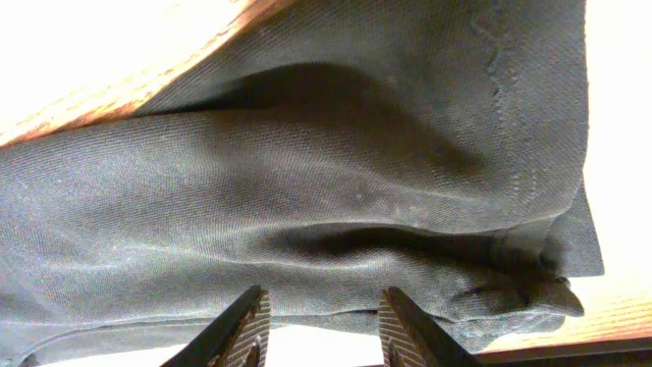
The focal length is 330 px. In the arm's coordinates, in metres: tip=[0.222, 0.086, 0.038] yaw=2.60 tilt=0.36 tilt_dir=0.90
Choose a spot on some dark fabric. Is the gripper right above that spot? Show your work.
Dark fabric: at (349, 163)
Spot straight below the gripper: (327, 218)
Offset right in the image ≈ 0.007 m
Offset up in the image ≈ 0.024 m
Image right, in the arm's axes = (cos(yaw), sin(yaw)) = (cos(2.60), sin(2.60)) = (-0.857, 0.516)
Image up, in the arm's axes = (-sin(yaw), cos(yaw)) = (-0.516, -0.857)
Move = offset right * image right + offset up * image up = 0.007 * (-0.857, 0.516) + 0.024 * (-0.516, -0.857) = (-0.018, -0.017) m
New position = tip + move = (0.222, 0.086) + (-0.018, -0.017) = (0.204, 0.069) m
Length of the move = sqrt((-0.018)^2 + (-0.017)^2) = 0.025 m
Lined up (within 0.02 m)? 0.025 >= 0.02, so no
